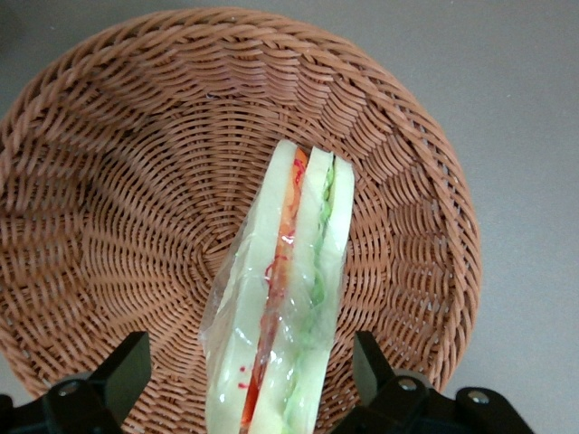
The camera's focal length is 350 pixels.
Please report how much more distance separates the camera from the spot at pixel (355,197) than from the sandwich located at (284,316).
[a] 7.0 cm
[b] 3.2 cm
[a]
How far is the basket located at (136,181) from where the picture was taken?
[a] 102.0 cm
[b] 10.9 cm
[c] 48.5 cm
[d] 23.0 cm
[d]
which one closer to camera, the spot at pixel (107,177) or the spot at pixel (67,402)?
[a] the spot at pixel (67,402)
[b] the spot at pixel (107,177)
[a]
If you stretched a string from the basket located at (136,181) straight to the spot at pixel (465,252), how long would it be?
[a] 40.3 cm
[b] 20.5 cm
[b]
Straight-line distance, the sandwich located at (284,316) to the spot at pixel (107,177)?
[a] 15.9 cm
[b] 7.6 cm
[a]
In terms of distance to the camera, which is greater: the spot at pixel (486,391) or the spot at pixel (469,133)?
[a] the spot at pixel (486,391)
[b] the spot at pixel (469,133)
[b]
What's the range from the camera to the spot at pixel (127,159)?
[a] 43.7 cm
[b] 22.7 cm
[b]
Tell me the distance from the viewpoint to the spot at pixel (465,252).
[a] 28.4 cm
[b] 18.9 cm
[b]
